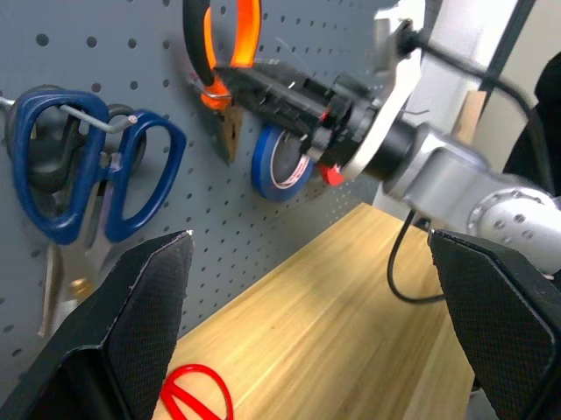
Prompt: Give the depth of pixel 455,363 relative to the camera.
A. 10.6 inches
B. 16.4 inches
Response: B.

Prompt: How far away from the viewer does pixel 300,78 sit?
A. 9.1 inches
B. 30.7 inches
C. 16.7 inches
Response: A.

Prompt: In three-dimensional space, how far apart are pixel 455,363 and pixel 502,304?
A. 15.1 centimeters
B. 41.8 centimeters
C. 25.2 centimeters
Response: B.

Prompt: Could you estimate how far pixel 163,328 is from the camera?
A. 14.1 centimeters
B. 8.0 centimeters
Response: B.

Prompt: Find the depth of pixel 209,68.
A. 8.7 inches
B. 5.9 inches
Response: A.

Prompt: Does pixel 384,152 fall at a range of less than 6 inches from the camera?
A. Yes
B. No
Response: B.

